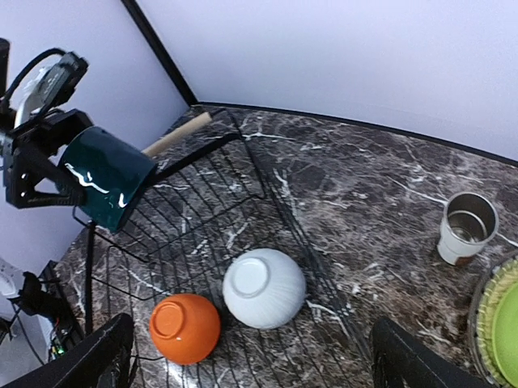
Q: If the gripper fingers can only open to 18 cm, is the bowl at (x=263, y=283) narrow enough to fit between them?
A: Yes.
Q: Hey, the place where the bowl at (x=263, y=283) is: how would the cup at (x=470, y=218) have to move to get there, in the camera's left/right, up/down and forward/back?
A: 30.0 cm left, then 7.3 cm down, then 1.4 cm forward.
